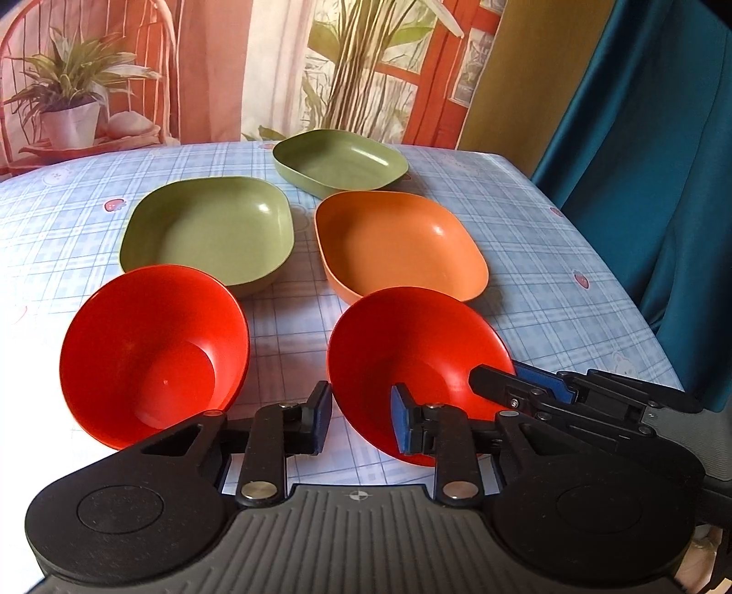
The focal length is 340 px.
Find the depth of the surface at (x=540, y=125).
54.6 centimetres.
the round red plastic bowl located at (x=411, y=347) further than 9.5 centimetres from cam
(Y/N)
Y.
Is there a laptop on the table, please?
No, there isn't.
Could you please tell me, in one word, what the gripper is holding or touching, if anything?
Bowl
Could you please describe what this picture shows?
A black gripper reaches over a table with a blue checked tablecloth, on which sit two red bowls, two green bowls and an orange bowl, with a teal curtain to the right.
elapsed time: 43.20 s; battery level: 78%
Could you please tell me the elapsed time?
The elapsed time is 43.20 s.
